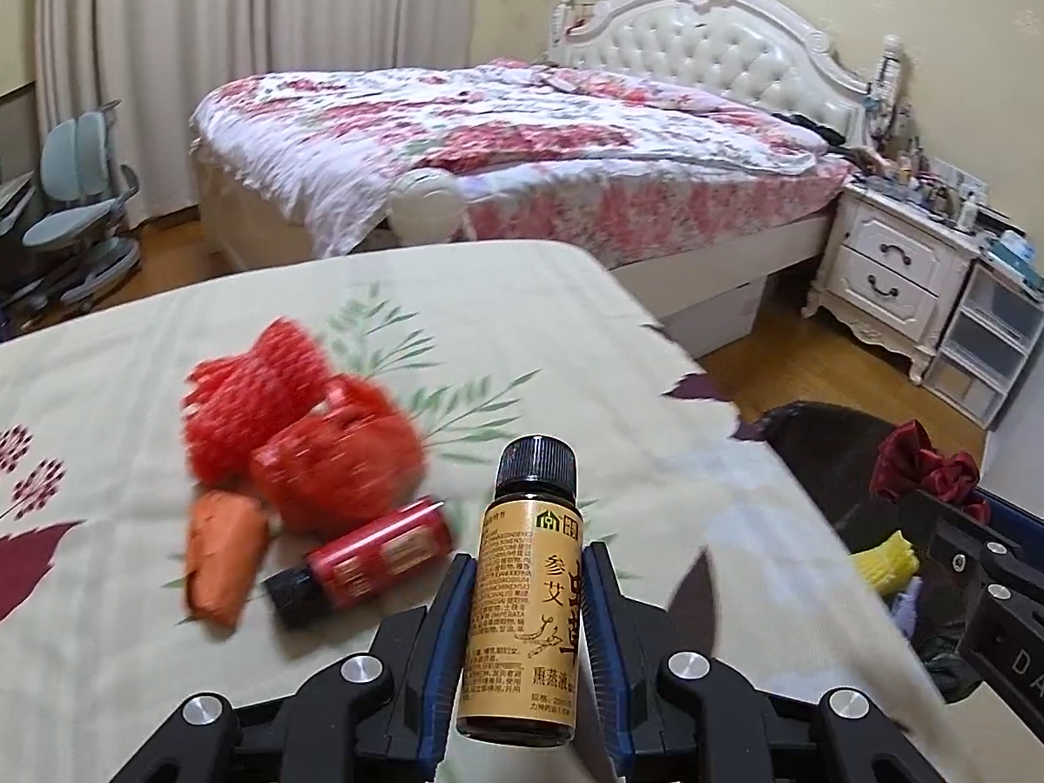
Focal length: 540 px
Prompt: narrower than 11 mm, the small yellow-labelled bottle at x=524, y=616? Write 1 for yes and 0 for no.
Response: 0

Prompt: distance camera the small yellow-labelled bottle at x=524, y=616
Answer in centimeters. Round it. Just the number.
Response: 10

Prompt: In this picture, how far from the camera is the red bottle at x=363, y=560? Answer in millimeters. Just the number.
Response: 169

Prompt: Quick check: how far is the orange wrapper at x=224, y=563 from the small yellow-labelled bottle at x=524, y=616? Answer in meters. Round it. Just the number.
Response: 0.13

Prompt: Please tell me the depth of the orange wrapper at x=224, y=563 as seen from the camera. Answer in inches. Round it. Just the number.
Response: 7

